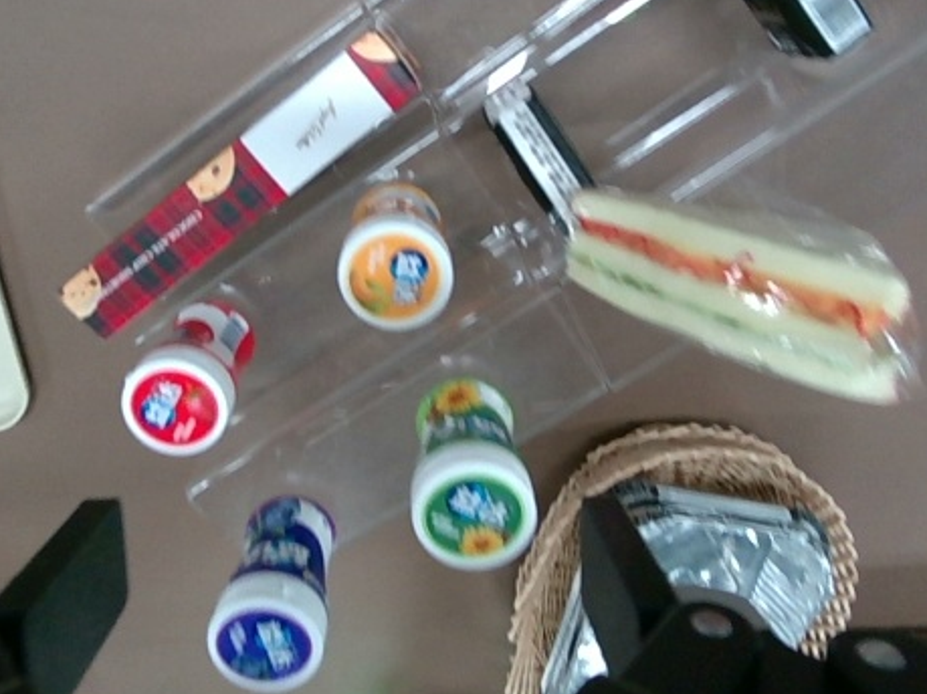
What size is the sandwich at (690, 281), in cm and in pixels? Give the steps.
Real size ≈ 14.4 cm
Endpoints: (567, 257), (906, 324)
Apparent size = sqrt((906 - 567)^2 + (324 - 257)^2) = 346 px
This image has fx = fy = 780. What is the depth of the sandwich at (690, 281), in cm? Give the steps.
Distance from the camera = focal length * real size / apparent size = 780 * 14.4 / 346 = 32.5 cm
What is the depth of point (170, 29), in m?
0.508
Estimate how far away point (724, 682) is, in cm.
8.5
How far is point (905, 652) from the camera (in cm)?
8.8
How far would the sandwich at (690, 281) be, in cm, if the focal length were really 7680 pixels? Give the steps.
Distance from the camera = focal length * real size / apparent size = 7680 * 14.4 / 346 = 319.6 cm
